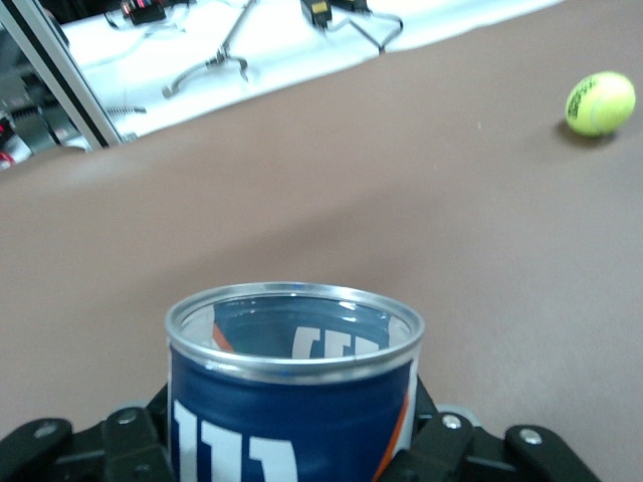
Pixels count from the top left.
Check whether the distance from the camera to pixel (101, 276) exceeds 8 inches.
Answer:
Yes
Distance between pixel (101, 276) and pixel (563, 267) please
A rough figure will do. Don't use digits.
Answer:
Nineteen inches
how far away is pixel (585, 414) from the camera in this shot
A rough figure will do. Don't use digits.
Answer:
Eleven inches
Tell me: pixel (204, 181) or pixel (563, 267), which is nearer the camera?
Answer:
Pixel (563, 267)
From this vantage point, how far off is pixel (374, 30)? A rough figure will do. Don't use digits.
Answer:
Thirty inches
